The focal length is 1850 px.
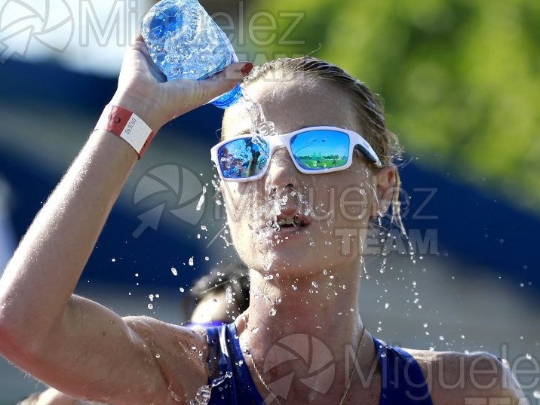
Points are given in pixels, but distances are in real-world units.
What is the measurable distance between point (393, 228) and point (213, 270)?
2691 millimetres

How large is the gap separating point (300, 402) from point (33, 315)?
1347 mm

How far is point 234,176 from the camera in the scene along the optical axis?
5.51m

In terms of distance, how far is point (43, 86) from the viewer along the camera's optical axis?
53.5ft

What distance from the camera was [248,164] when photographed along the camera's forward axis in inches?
215

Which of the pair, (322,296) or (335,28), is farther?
(335,28)

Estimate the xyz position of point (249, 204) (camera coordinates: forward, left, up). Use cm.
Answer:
(539, 6, -1)

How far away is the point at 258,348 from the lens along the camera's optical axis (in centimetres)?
537

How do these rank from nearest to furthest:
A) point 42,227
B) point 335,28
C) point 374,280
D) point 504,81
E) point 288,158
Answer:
point 42,227
point 288,158
point 374,280
point 504,81
point 335,28

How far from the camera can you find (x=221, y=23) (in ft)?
33.1

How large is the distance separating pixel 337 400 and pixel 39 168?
1091 cm

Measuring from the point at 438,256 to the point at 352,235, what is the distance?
519 inches

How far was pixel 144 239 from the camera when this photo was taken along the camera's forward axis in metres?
14.1

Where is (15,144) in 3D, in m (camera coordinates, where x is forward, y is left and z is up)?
(17.00, 2.33, 0.53)

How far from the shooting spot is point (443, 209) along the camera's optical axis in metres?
16.8

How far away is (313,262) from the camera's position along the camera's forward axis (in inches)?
204

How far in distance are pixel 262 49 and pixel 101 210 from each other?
19.7 meters

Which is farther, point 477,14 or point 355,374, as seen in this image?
point 477,14

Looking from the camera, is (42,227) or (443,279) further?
(443,279)

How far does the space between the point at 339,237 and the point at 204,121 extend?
10.8m

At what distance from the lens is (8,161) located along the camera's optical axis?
1654 cm

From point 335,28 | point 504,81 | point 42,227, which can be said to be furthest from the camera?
point 335,28

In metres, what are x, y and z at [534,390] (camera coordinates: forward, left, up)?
(12.01, -1.72, -1.22)
